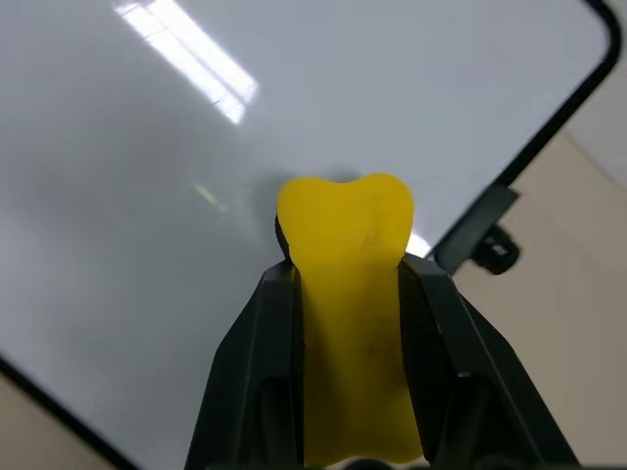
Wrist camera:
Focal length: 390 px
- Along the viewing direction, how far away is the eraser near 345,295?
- about 0.091 m
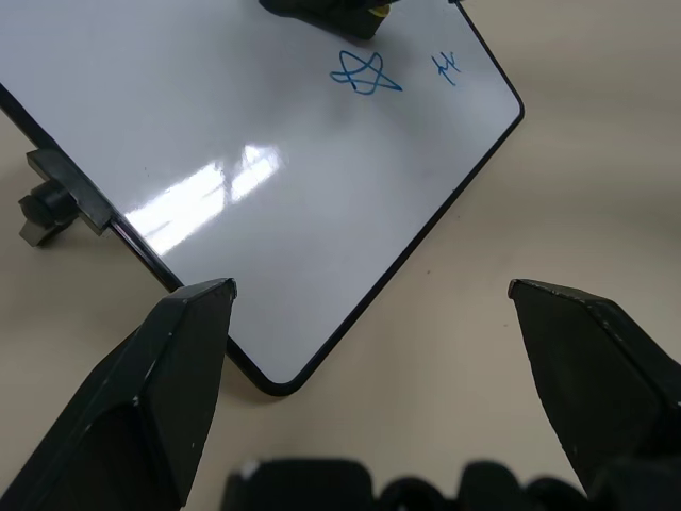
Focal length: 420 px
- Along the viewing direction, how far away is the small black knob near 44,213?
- about 0.145 m
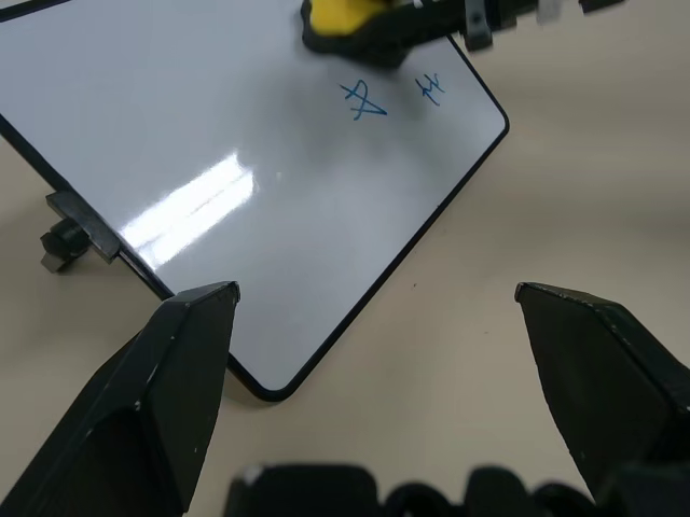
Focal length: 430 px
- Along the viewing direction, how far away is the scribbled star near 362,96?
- about 0.252 m
